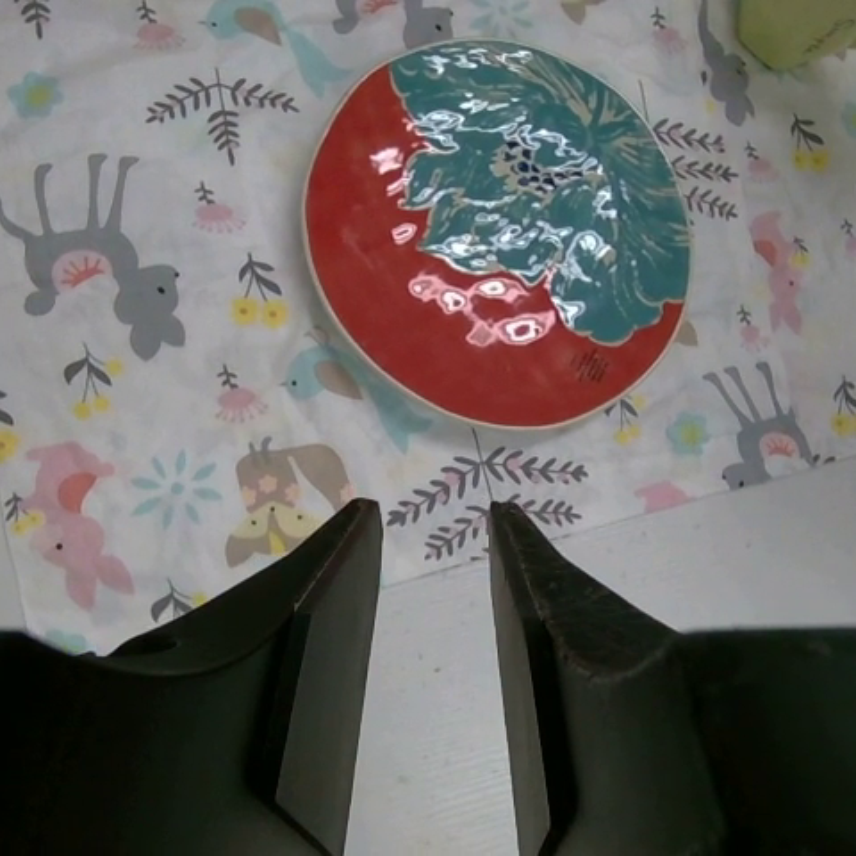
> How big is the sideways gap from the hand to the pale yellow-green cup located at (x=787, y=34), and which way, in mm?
right 205 millimetres
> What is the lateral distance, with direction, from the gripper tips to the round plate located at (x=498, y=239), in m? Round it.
right 0.03 metres
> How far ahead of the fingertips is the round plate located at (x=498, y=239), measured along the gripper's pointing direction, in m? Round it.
0.24 metres
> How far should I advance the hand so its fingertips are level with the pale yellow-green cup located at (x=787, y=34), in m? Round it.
0.37 metres
